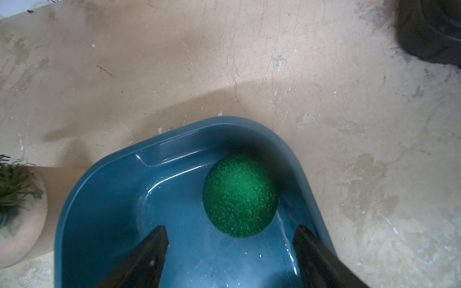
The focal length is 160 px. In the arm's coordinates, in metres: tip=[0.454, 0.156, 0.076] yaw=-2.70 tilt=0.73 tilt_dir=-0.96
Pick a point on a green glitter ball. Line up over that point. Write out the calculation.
Green glitter ball: at (240, 195)
Spot straight below the gripper: (233, 229)
Gap right in the image ~ 0.005 m
Gap up in the image ~ 0.021 m
Image right, in the arm's axes = (cos(yaw), sin(yaw)) = (cos(-2.70), sin(-2.70)) = (-0.904, -0.427)
Image up, in the arm's axes = (-sin(yaw), cos(yaw)) = (0.427, -0.904)
Move = gap right * image right + gap up * image up = 0.005 * (-0.904, -0.427) + 0.021 * (0.427, -0.904) = (0.004, -0.021) m
New position = tip + move = (0.454, 0.156) + (0.004, -0.021) = (0.458, 0.135) m
Distance to move = sqrt(0.004**2 + (-0.021)**2) = 0.021 m
Lined up before moving (within 0.02 m)? 0.021 >= 0.02, so no
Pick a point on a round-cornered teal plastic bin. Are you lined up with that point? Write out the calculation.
Round-cornered teal plastic bin: at (138, 191)
Spot straight below the gripper: (233, 229)
Gap right in the image ~ -0.097 m
Gap up in the image ~ 0.022 m
Image right, in the arm's axes = (cos(yaw), sin(yaw)) = (cos(-2.70), sin(-2.70)) = (-0.904, -0.427)
Image up, in the arm's axes = (-sin(yaw), cos(yaw)) = (0.427, -0.904)
Move = gap right * image right + gap up * image up = -0.097 * (-0.904, -0.427) + 0.022 * (0.427, -0.904) = (0.097, 0.022) m
New position = tip + move = (0.454, 0.156) + (0.097, 0.022) = (0.551, 0.178) m
Distance to move = sqrt(0.097**2 + 0.022**2) = 0.099 m
Lined up (within 0.02 m)? 0.099 >= 0.02, so no
